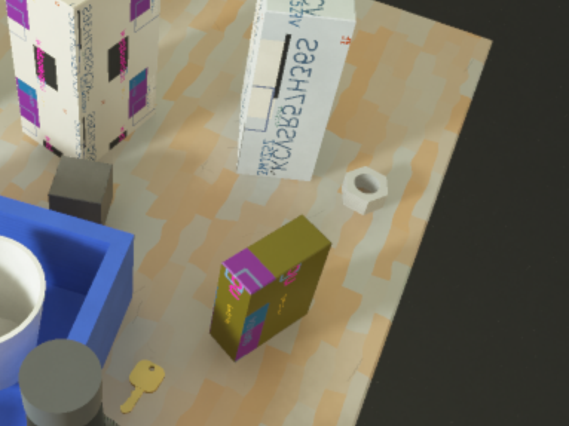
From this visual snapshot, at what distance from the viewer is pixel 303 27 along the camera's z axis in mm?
563

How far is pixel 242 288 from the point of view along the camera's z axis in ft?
1.669

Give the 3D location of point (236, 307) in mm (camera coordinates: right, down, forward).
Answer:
(-30, 60, 528)

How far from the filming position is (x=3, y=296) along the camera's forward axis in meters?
0.540

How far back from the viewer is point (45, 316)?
1.857ft

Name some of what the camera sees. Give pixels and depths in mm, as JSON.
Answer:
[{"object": "nut", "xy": [369, 183], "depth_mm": 683}]

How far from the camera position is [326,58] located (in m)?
0.583

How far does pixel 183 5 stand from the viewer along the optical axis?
2.612 feet

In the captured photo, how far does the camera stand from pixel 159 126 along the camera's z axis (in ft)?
2.283

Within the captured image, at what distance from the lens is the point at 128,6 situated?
581 millimetres
